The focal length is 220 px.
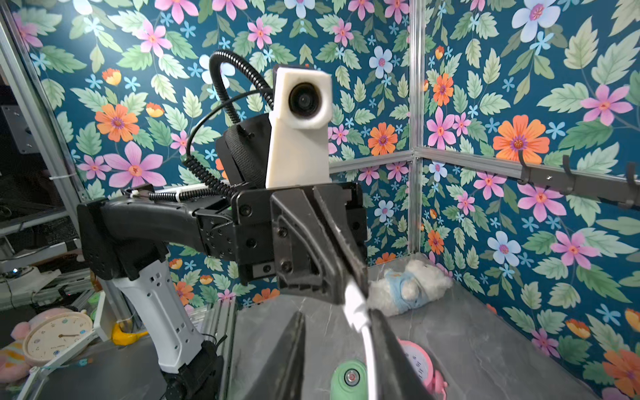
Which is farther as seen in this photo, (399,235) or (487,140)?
(399,235)

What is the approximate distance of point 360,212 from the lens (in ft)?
0.629

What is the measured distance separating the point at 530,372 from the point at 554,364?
0.199 feet

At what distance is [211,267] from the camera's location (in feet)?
2.461

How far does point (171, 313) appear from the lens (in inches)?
16.32

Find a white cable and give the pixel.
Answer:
(353, 305)

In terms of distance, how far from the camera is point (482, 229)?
644mm

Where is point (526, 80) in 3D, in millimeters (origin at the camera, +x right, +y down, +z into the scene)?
(421, -228, 480)

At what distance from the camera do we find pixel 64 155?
565mm

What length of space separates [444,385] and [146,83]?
3.244 feet

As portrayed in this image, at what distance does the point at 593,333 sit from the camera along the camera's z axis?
0.439 m

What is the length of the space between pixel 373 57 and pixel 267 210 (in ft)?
2.418

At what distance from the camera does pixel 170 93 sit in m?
0.607

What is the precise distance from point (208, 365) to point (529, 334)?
2.521 feet

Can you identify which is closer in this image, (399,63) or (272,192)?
(272,192)

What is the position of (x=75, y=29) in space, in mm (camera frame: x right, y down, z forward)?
(-599, -359, 524)

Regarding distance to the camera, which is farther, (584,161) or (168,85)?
(168,85)

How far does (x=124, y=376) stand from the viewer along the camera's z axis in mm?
572
